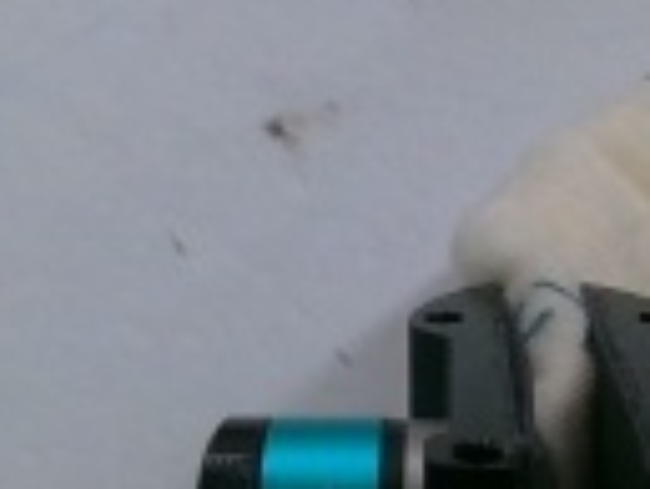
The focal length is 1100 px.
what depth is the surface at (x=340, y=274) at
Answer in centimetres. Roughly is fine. 17 centimetres
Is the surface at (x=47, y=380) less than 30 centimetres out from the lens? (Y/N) Y
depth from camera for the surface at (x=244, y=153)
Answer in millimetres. 181 millimetres
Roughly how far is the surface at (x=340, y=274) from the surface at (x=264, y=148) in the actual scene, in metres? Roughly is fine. 0.03 metres
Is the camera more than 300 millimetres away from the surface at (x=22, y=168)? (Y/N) N
